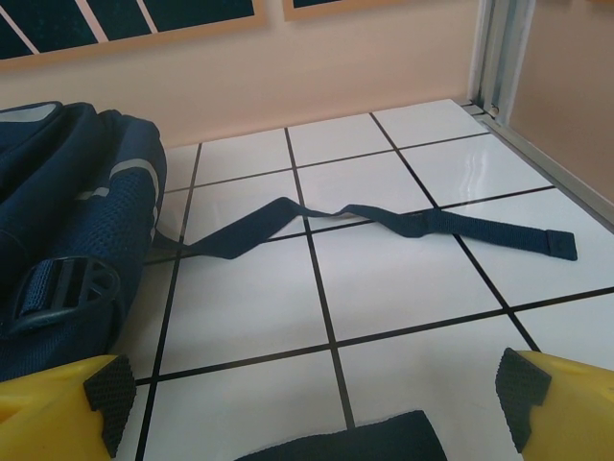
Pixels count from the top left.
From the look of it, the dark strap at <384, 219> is 0.279 metres from the camera.
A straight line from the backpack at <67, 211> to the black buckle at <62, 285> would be 0.075 metres long.
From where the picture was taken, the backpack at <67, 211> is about 0.205 metres away.
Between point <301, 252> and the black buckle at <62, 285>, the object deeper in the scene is point <301, 252>.
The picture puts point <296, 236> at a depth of 0.283 metres.
